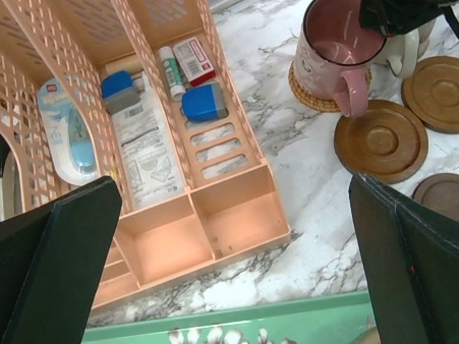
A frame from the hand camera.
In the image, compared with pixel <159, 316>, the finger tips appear higher.
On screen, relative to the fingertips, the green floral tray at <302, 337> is lower.
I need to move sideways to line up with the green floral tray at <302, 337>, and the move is 0.057 metres right.
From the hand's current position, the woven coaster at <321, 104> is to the right.
